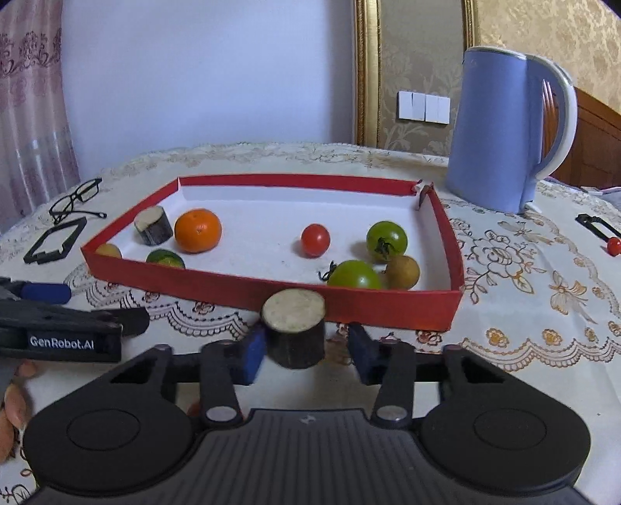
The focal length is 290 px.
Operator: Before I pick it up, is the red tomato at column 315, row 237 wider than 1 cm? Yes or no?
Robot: Yes
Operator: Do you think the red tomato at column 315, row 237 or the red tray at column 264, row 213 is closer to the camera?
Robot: red tomato
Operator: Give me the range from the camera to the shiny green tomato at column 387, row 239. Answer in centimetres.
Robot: 22.0
